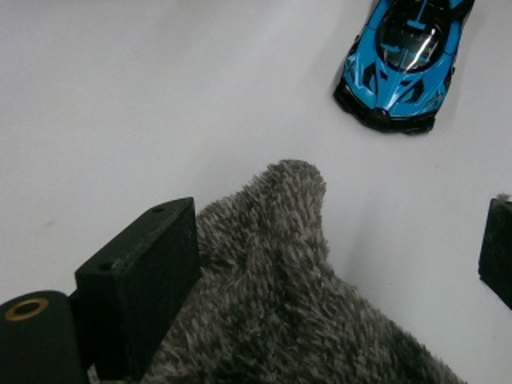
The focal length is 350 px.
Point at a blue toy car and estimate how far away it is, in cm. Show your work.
Pixel: (397, 72)
Edge pixels: (355, 40), (452, 74)
Apparent span = sqrt((452 - 355)**2 + (74 - 40)**2) = 103 px
Physical span ~ 6.6 cm
Distance from the camera = focal length * physical span / apparent span = 350 * 6.6 / 103 = 22.4 cm
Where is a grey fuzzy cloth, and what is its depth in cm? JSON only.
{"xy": [277, 324], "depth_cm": 10.3}
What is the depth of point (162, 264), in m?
0.074
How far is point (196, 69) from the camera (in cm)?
23.8
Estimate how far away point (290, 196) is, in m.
0.129
